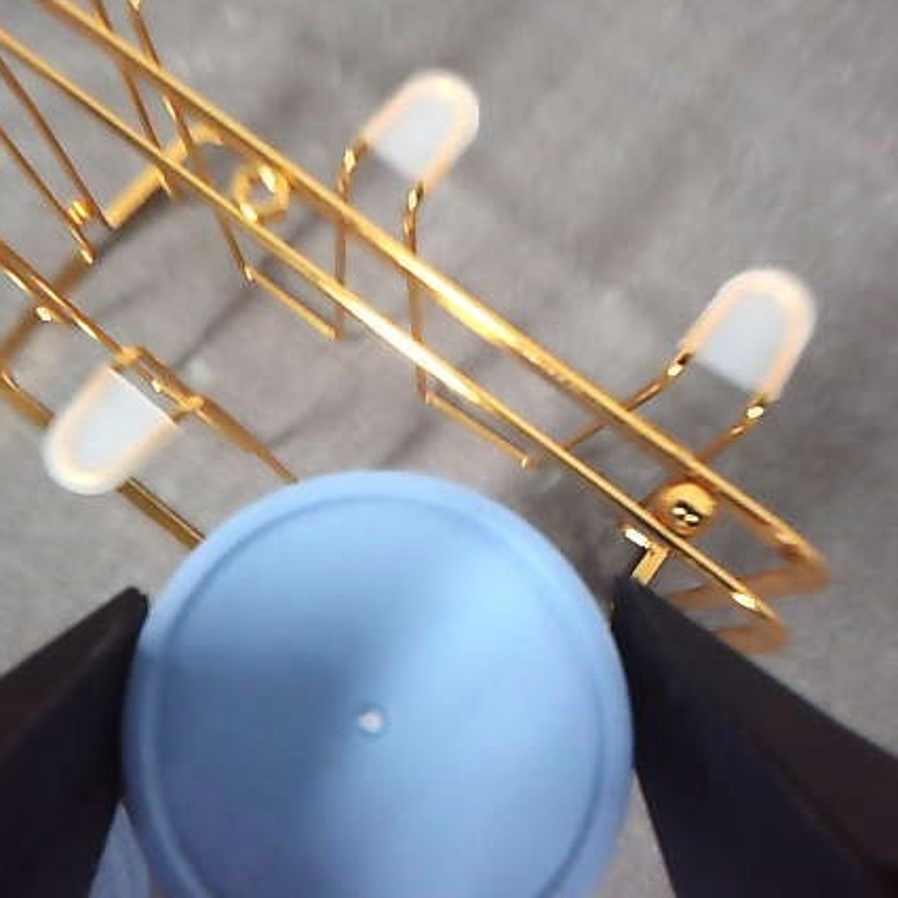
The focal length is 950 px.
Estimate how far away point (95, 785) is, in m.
0.10
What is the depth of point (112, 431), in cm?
18.7
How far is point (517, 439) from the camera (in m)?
0.33
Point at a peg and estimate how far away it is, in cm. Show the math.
Position in the image: (116, 426)
Endpoints: (62, 486), (143, 394)
Span in the image = √((143 − 62)² + (486 − 394)²) = 123 px
True span ≈ 2.3 cm
Depth = focal length × true span / span in the image = 950 × 2.3 / 123 = 17.8 cm
